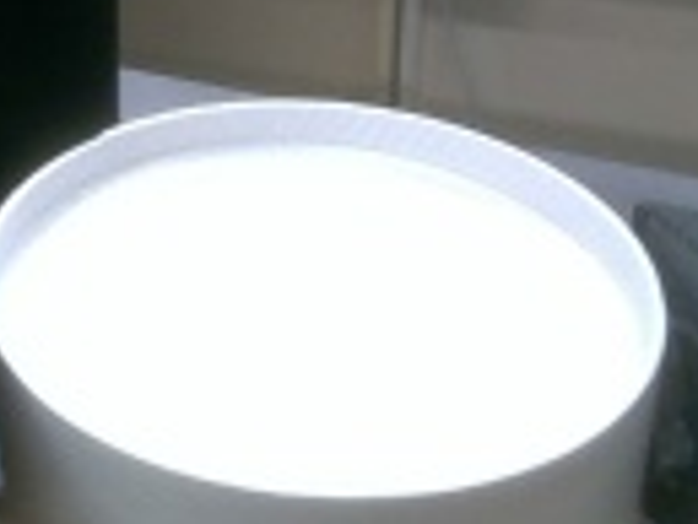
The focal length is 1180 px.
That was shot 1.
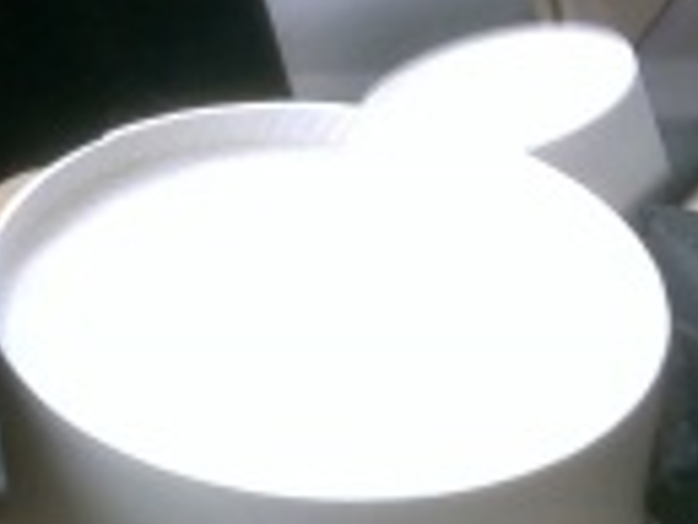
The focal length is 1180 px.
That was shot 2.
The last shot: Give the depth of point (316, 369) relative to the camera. 8.4 cm.
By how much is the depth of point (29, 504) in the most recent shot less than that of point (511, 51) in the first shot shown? 151.9 cm.
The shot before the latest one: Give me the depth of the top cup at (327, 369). 8.4 cm.
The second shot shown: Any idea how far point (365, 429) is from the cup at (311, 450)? 0.4 cm.
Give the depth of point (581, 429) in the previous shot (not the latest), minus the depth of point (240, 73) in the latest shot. -145.5 cm.
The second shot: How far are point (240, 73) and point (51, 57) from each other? 24.8 cm.
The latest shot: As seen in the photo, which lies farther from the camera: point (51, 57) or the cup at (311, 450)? Point (51, 57).
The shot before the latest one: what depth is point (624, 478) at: 8.7 cm.
